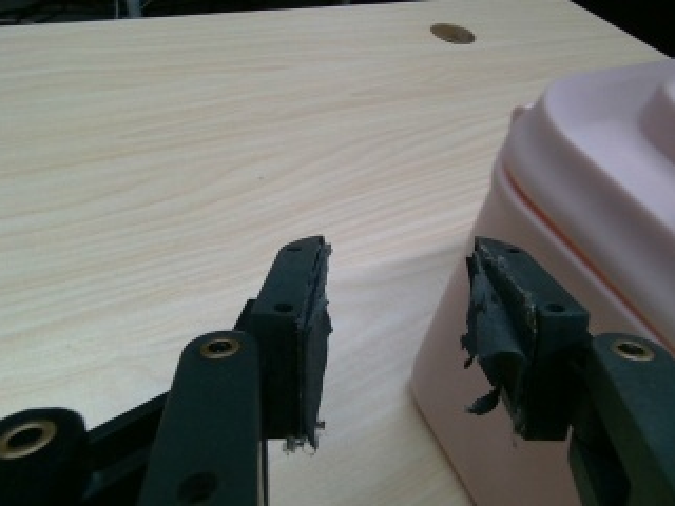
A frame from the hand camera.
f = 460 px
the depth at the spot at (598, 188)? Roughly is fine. I'd estimate 10 centimetres.
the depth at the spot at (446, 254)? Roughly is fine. I'd estimate 27 centimetres.
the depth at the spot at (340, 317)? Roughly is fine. I'd estimate 23 centimetres.
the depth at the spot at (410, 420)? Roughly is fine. I'd estimate 20 centimetres.
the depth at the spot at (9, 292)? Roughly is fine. I'd estimate 22 centimetres.
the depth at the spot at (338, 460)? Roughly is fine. I'd estimate 19 centimetres.
